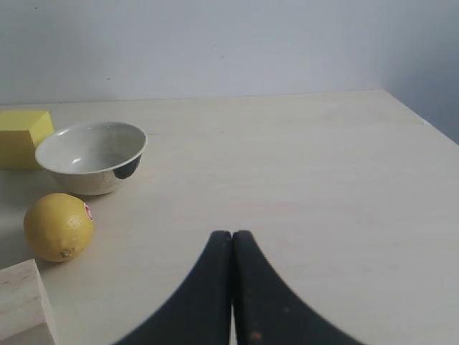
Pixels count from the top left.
Work out how far the gripper fingertips are from the bowl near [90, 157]. (Unit: metres)
roughly 0.402 metres
From the wrist camera view, is the lemon on the gripper's left side? Write 1 for yes and 0 for no.
1
distance from camera to the lemon? (Unit: metres)
roughly 0.316 metres
